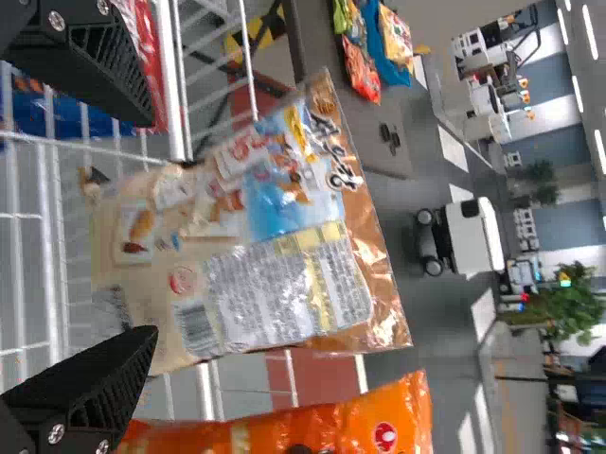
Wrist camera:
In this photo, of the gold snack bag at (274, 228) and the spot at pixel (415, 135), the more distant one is the spot at pixel (415, 135).
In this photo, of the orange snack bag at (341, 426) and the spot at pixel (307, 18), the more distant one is the spot at pixel (307, 18).
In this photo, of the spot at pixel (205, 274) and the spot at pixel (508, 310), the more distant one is the spot at pixel (508, 310).
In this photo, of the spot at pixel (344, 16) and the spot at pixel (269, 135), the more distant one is the spot at pixel (344, 16).
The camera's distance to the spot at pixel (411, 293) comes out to 337.5cm.
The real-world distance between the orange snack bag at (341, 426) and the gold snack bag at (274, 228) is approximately 12.1cm.
